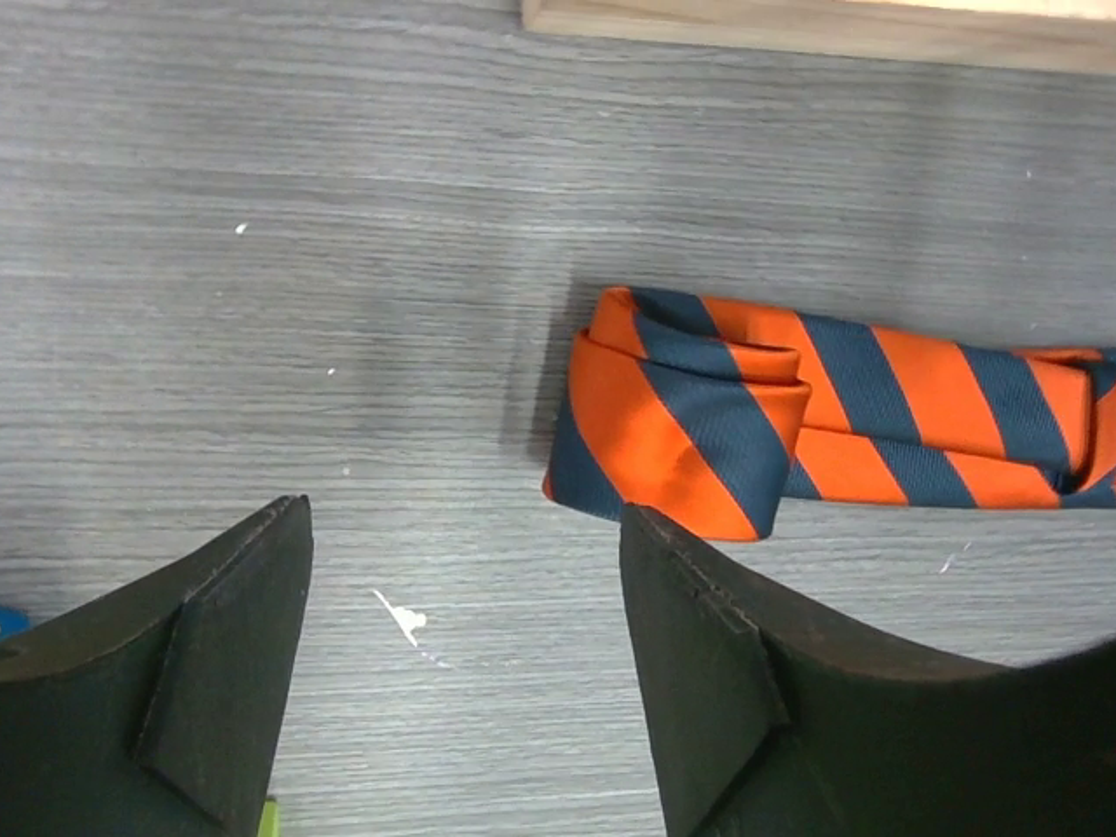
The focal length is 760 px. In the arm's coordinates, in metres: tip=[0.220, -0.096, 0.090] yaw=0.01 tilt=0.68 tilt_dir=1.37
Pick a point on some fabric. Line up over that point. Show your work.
Fabric: at (745, 405)
Spot straight below the gripper: (422, 430)
Error right in the image ≈ 0.075 m
Error up in the image ≈ 0.013 m
Image right, in the arm's axes = (cos(yaw), sin(yaw)) = (cos(0.01), sin(0.01)) = (1.000, 0.010)
Image up, in the arm's axes = (-sin(yaw), cos(yaw)) = (-0.010, 1.000)
Move = error right × image right + error up × image up = 0.075 × (1.000, 0.010) + 0.013 × (-0.010, 1.000) = (0.075, 0.014) m
Target = tip + move = (0.220, -0.096) + (0.075, 0.014) = (0.295, -0.082) m
Length of the move = √(0.075² + 0.014²) = 0.076 m
Lined up to begin with (within 0.02 m)? 0.076 ≥ 0.02, so no
